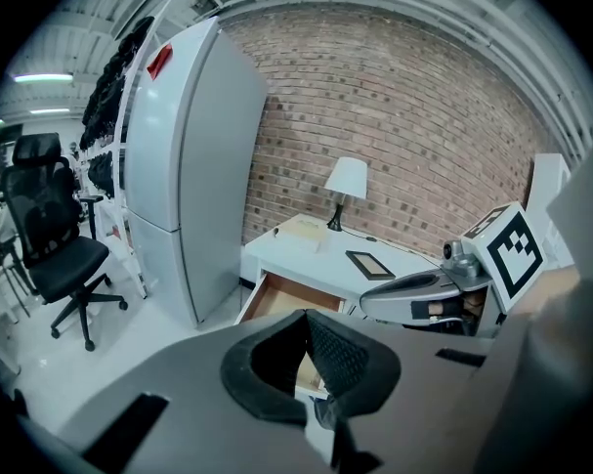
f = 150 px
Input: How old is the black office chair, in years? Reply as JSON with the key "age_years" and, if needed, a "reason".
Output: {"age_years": null, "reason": "The photo can't show how old the chair is."}
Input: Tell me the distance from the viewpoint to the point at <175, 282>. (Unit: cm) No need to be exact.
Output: 58 centimeters
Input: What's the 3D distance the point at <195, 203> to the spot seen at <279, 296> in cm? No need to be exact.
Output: 53 centimeters
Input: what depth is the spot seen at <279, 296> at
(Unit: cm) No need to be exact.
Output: 55 centimeters
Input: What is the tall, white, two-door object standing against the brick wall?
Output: A refrigerator
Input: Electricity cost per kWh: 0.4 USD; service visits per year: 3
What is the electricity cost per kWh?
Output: The electricity cost is 0.4 USD per kWh.
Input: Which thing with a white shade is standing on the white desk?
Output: A table lamp is standing on the white desk.
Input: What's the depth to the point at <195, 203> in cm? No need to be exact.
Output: 56 centimeters
